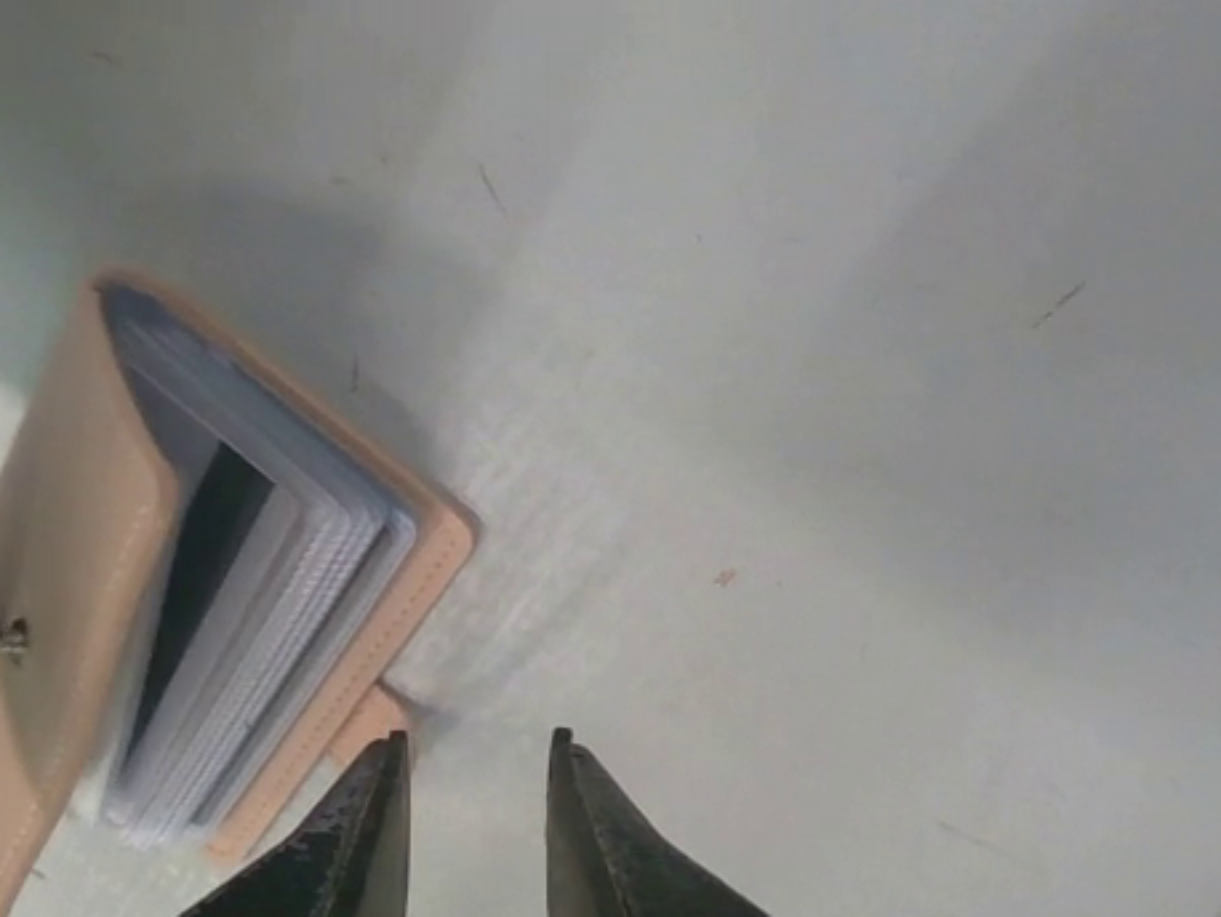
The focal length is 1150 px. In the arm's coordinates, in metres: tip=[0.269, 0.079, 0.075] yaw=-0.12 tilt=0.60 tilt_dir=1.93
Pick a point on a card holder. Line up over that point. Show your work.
Card holder: pixel (73, 539)
Spot straight below the gripper: (589, 596)
Gap right in the picture ~ -0.073 m
Gap up in the picture ~ 0.017 m
Picture right, in the arm's axes = (cos(yaw), sin(yaw)) = (cos(-0.12), sin(-0.12)) = (0.993, -0.120)
Picture up, in the arm's axes = (-sin(yaw), cos(yaw)) = (0.120, 0.993)
Move = gap right * picture right + gap up * picture up = -0.073 * (0.993, -0.120) + 0.017 * (0.120, 0.993) = (-0.070, 0.026) m
New position = tip + move = (0.269, 0.079) + (-0.070, 0.026) = (0.199, 0.105) m
Length of the move = sqrt((-0.070)**2 + 0.026**2) = 0.075 m
Lined up before moving (within 0.02 m)? 0.075 >= 0.02, so no
